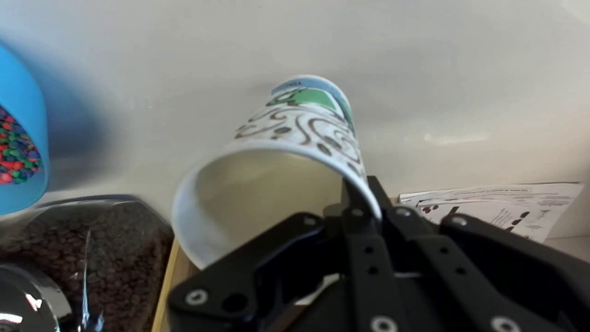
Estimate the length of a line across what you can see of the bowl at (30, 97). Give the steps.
Actual span ≈ 11.3 cm
Edges: (24, 66), (24, 208)
Span in the image = 208 − 66 = 142 px
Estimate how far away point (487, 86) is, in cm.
28.4
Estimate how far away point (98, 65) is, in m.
0.258
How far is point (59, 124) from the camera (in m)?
0.297
